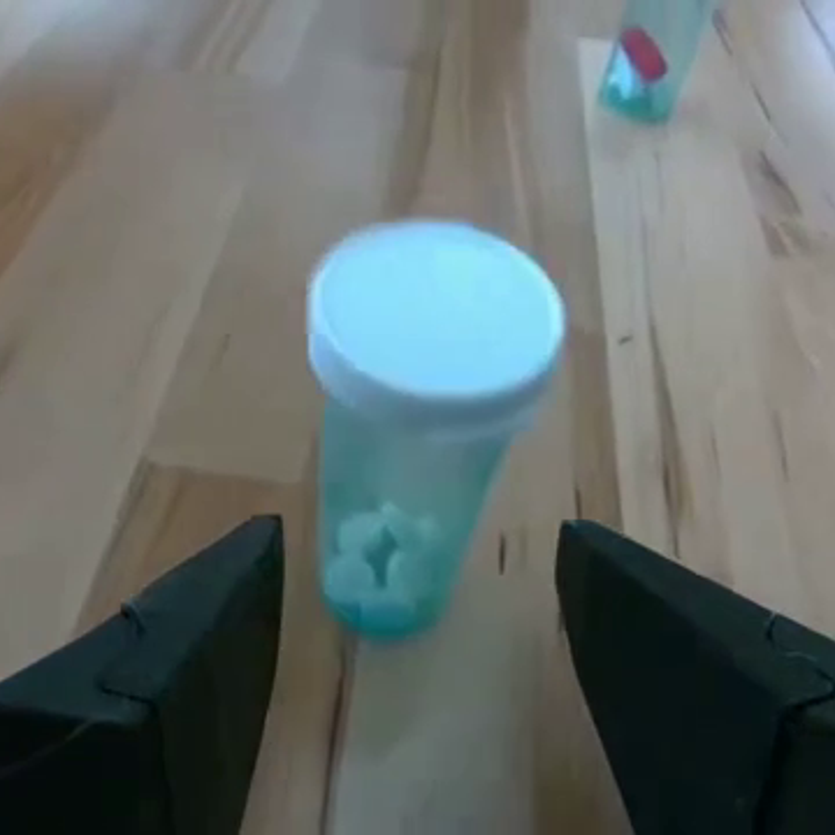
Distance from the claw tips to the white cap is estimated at 4.6 cm.
